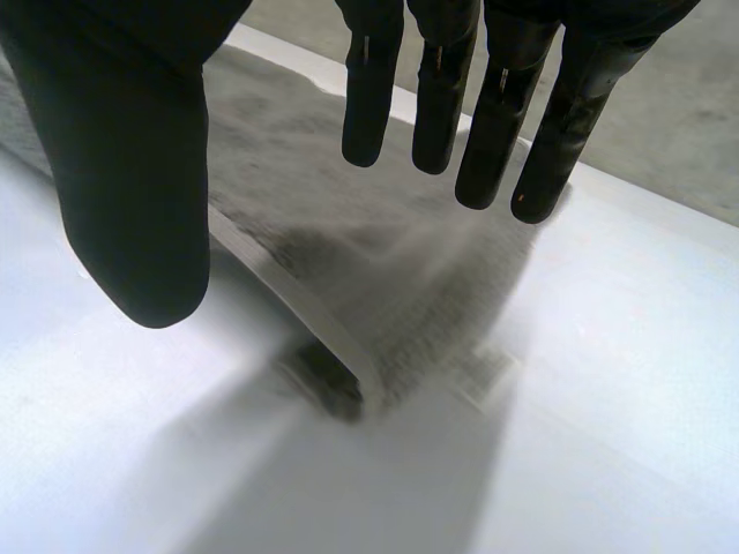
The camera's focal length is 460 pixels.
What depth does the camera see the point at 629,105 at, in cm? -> 59.2
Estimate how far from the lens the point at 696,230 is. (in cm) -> 51.3
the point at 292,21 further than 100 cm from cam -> no
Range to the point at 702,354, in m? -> 0.269
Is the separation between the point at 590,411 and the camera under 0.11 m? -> no
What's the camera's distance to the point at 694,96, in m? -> 0.558
